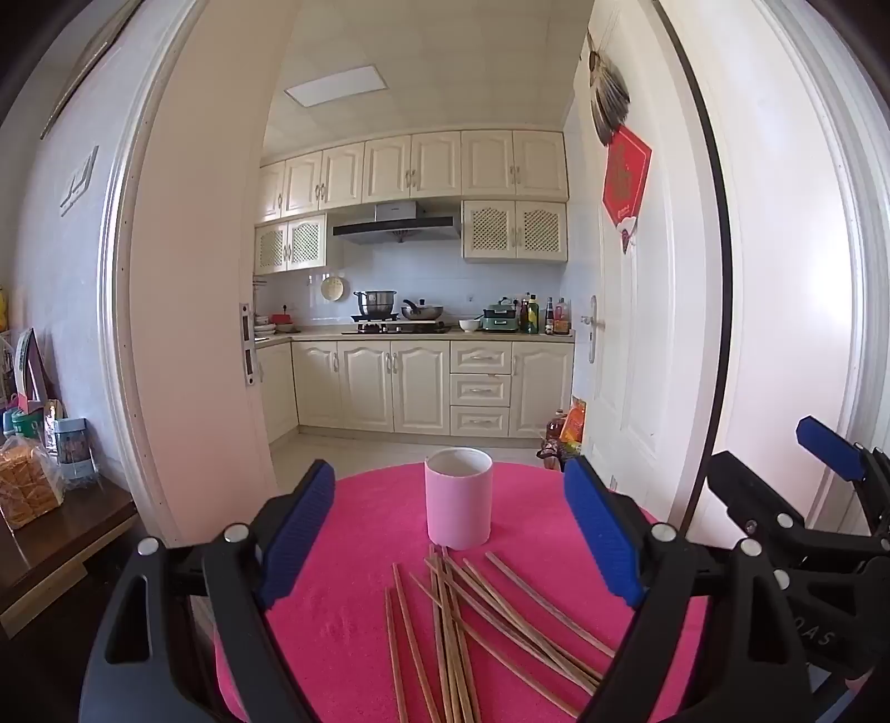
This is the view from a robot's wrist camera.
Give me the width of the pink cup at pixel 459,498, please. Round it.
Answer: 8 cm wide.
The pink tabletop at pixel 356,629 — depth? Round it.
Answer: 25 cm or so.
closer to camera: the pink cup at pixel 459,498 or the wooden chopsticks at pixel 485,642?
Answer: Pretty sure it's the wooden chopsticks.
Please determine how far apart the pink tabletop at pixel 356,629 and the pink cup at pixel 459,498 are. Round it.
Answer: They're about 18 cm apart.
